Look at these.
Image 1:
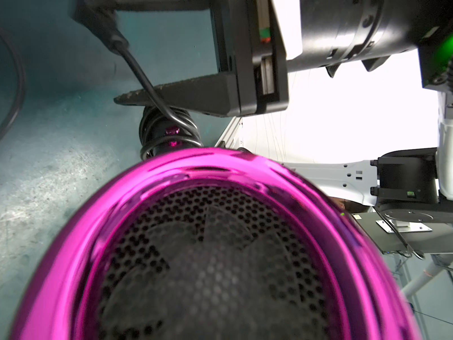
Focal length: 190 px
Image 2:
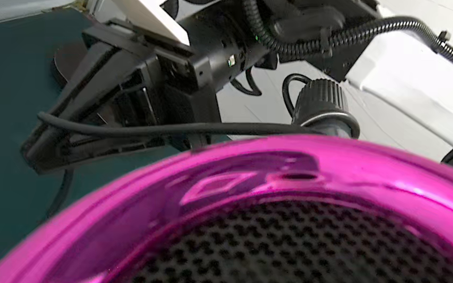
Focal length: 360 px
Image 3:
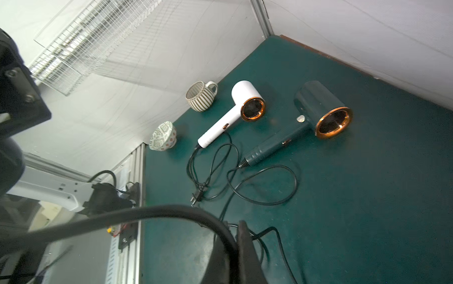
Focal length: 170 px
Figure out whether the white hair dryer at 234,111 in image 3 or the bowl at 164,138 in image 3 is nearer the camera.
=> The white hair dryer
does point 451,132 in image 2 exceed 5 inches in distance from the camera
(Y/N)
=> Y
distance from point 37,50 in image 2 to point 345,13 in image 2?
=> 22.2 inches
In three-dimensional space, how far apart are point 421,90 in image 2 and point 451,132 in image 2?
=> 2.1 inches
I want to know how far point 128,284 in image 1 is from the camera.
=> 1.9 inches
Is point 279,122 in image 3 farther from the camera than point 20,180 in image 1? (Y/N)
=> Y
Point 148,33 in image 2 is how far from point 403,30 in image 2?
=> 7.2 inches
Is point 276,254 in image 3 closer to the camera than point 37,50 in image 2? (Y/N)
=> Y
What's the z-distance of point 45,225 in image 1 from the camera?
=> 6.4 inches
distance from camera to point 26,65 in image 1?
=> 5.2 inches
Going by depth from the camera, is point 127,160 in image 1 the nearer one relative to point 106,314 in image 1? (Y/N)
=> N
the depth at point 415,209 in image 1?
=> 12.4 inches
